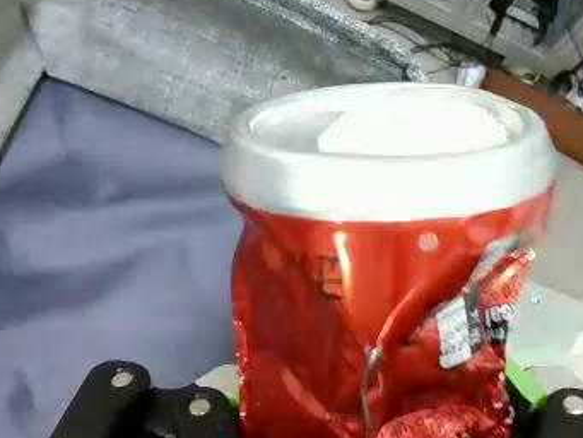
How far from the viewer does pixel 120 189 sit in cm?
35.8

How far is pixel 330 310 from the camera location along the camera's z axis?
0.091 metres

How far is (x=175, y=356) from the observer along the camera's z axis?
1.078 feet

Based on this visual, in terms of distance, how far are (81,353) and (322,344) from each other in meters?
0.259

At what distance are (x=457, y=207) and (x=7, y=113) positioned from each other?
1.040 feet

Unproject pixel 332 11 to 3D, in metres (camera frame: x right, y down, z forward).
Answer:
(0.020, -0.108, 0.307)

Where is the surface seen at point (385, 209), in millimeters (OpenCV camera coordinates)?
(13, -1, 86)

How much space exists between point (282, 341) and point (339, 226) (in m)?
0.024

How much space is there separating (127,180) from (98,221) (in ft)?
0.101

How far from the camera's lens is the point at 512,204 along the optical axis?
0.089 metres

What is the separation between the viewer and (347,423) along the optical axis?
0.311ft

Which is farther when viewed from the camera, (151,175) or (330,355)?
(151,175)

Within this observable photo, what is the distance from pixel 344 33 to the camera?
0.313 metres

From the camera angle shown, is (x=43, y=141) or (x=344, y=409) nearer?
(x=344, y=409)

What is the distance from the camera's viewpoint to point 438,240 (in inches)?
3.44

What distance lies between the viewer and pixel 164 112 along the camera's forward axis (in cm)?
37.1

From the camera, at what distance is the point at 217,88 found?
0.354 m

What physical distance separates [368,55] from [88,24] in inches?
6.41

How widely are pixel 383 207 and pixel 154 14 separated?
0.916ft

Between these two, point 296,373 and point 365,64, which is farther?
point 365,64

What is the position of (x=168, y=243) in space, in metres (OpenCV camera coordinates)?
(-0.072, 0.014, 0.353)
